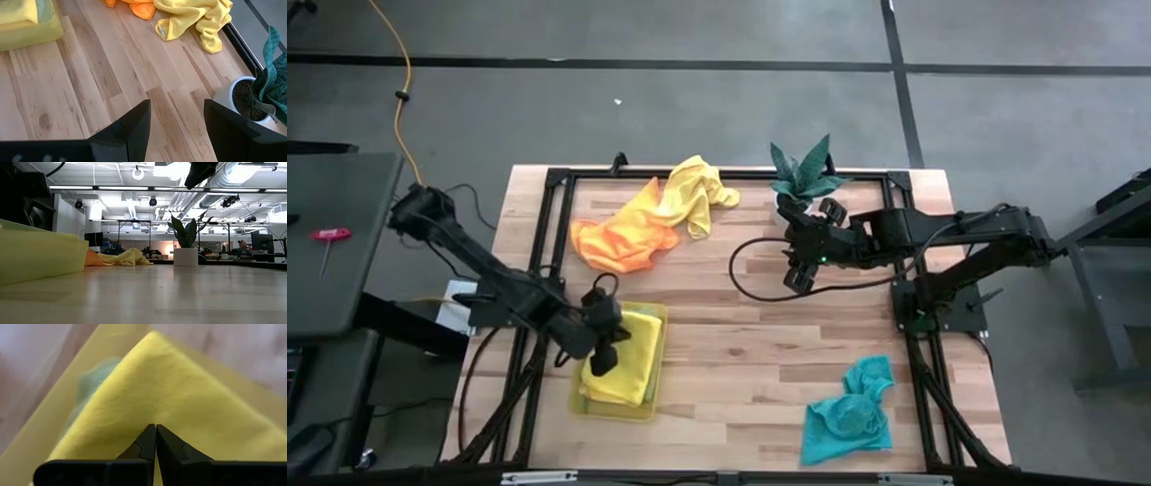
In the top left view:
1. how much further forward from the jaw tips to the crumpled yellow towel @ (195, 14)
0.333 meters
2. What's the approach distance from the fingertips to the plant @ (281, 62)?
0.166 meters
3. to point at the crumpled yellow towel @ (195, 14) how must the gripper move in left right and up down
Right: 0.067 meters and up: 0.060 meters
4. How far laterally do the gripper fingers have to travel to be aligned with the plant @ (281, 62)?
Right: 0.186 meters
